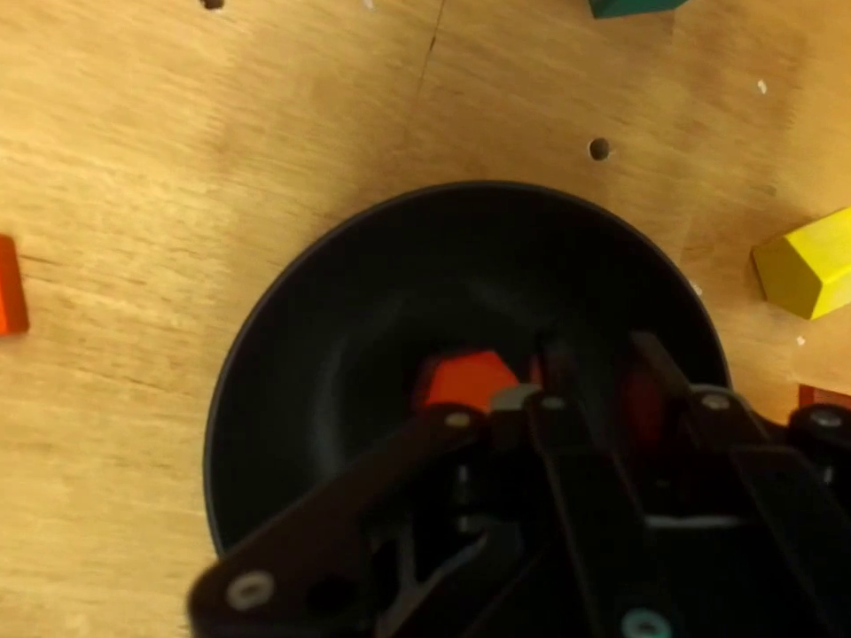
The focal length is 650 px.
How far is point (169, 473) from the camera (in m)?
0.241
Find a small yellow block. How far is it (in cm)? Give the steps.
Position in the image: (823, 264)
Edges: (810, 223), (846, 303)
Size in the image = √((846 − 810)² + (303 − 223)²) = 88 px
True size ≈ 3.8 cm
Distance from the camera = focal length × true size / size in the image = 650 × 3.8 / 88 = 28.1 cm
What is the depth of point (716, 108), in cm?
29.1
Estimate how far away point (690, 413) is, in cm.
12.5
